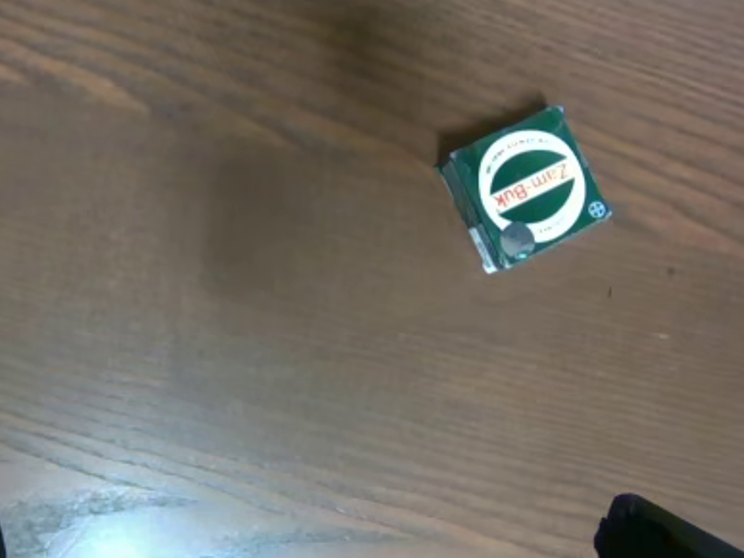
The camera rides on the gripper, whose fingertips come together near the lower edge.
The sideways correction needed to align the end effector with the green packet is eleven centimetres to the right.
